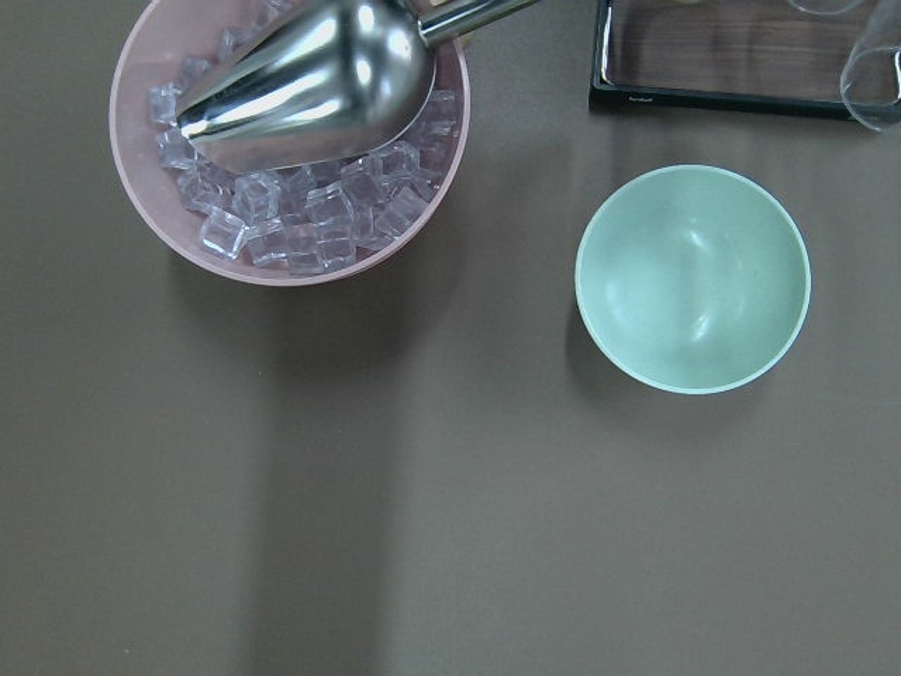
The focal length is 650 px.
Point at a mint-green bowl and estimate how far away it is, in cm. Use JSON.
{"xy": [693, 266], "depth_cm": 42.9}
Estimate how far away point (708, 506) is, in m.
0.423
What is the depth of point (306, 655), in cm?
42.4
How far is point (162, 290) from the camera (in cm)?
44.8
